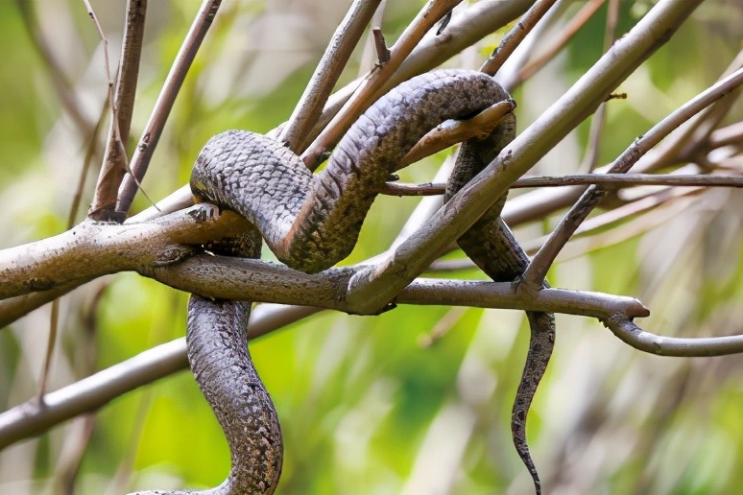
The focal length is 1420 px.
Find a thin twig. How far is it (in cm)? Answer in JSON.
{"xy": [69, 223], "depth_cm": 58.9}
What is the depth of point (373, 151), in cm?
41.1
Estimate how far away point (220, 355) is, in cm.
46.5
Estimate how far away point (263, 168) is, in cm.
45.2
